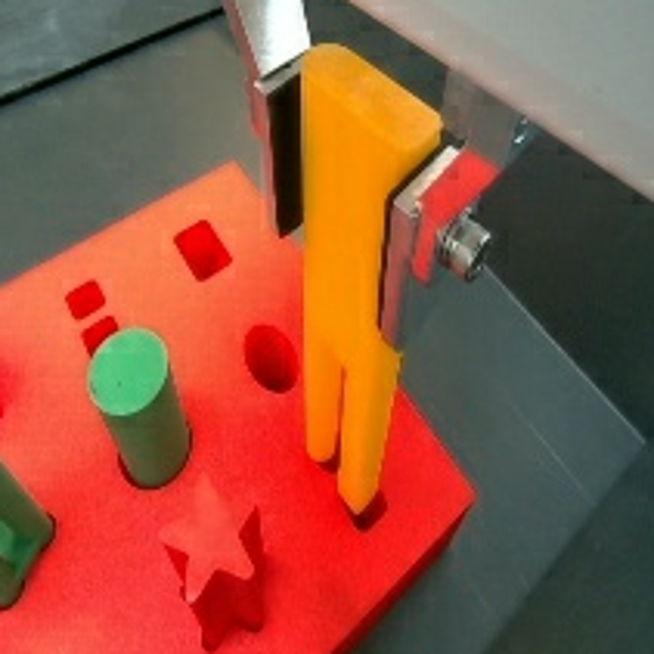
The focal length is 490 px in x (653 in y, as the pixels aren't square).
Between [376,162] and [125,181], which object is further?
[125,181]

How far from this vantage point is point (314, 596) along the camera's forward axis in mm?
208

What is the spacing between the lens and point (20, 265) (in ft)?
1.15

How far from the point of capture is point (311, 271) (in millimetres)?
160

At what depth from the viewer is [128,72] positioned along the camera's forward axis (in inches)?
18.28

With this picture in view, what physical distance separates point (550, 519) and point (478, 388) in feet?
0.24

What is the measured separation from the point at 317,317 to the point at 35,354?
0.18 metres

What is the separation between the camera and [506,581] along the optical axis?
0.26 m

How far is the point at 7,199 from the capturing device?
1.245 ft

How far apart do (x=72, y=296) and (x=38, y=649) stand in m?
0.14

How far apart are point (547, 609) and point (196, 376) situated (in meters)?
0.20

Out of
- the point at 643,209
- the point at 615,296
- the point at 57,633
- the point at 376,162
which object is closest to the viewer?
the point at 376,162

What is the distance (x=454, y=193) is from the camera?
103 millimetres

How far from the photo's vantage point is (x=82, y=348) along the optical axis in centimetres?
26.0

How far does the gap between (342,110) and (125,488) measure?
17.5 centimetres

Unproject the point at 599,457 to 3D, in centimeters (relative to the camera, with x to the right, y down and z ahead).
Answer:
(17.2, 6.2, 30.1)

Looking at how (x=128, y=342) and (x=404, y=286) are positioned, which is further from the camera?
(x=128, y=342)

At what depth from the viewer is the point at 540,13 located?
0.06 meters

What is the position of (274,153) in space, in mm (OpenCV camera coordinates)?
(-15, -36, 137)

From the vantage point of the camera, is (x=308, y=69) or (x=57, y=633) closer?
(x=308, y=69)

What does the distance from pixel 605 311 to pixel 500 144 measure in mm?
260

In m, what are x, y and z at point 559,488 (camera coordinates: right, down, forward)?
(0.141, 0.074, 0.290)

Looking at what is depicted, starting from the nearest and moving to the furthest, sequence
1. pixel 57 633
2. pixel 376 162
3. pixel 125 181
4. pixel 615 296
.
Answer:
pixel 376 162 < pixel 57 633 < pixel 615 296 < pixel 125 181
